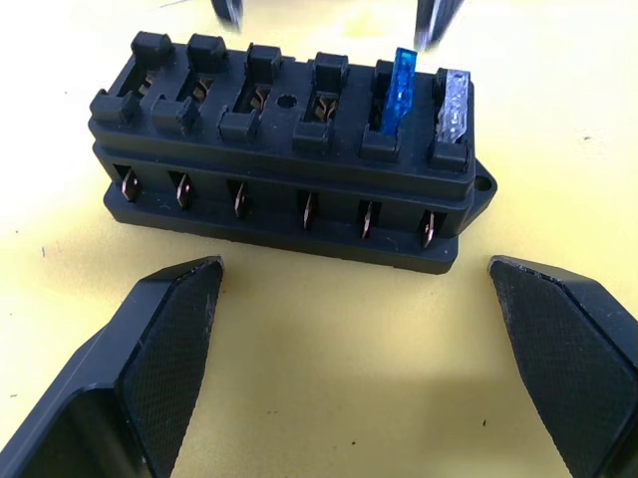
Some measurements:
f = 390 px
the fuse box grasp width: 4.7 cm
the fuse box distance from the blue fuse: 2.9 cm
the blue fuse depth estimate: 8.6 cm
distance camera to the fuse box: 8.4 cm
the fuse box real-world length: 10.2 cm
